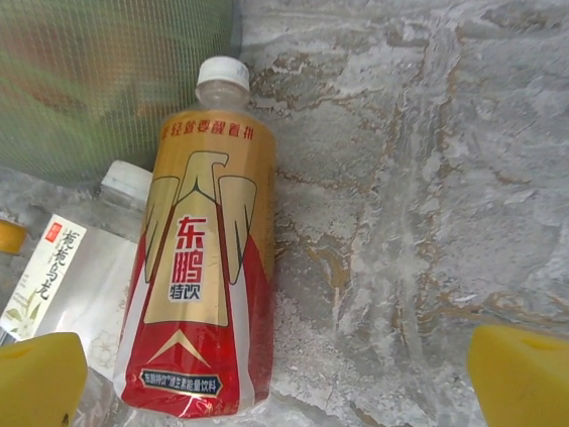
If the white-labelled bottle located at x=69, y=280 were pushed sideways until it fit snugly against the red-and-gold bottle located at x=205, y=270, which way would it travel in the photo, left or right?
right

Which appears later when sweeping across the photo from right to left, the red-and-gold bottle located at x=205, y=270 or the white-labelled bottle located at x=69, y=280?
the white-labelled bottle

